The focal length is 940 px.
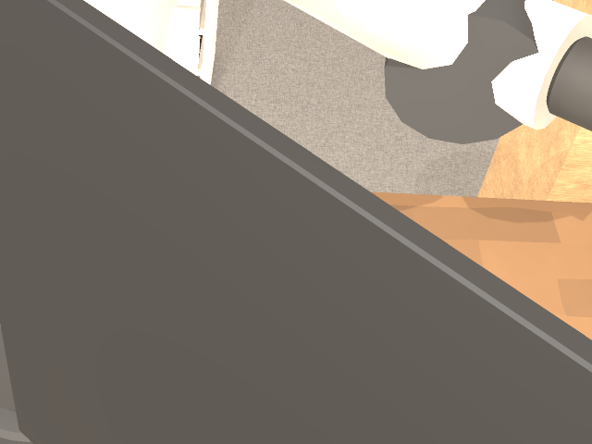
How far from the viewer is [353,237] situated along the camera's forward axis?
23.7 cm

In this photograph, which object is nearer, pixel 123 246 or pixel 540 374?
pixel 540 374

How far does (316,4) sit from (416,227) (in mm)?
270

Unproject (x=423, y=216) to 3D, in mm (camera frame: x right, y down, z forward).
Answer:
(118, -5, 878)

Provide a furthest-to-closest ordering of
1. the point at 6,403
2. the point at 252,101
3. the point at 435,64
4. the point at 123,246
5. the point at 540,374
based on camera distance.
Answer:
the point at 252,101, the point at 6,403, the point at 435,64, the point at 123,246, the point at 540,374

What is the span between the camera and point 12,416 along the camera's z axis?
64.9 centimetres

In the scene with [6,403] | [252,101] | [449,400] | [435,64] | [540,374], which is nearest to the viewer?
[540,374]

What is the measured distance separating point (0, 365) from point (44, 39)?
1.186 feet

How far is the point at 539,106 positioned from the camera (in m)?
0.56

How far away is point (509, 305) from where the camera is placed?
8.47 inches

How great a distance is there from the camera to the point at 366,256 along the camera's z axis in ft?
0.78

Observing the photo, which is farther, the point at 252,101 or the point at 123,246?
the point at 252,101

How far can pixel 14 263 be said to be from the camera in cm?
39.6

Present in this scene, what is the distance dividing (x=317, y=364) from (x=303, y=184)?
6.6 cm

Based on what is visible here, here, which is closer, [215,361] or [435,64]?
[215,361]

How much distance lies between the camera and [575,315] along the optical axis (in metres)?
0.82

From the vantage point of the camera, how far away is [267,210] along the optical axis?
10.04 inches

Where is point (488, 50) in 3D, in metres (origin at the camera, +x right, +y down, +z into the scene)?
(0.112, -0.100, 0.548)

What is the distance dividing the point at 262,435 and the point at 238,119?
0.13 meters

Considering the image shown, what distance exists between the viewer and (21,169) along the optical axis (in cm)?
34.3

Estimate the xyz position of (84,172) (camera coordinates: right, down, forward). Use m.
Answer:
(-0.070, -0.016, 0.312)

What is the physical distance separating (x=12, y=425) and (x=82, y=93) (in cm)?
42.0
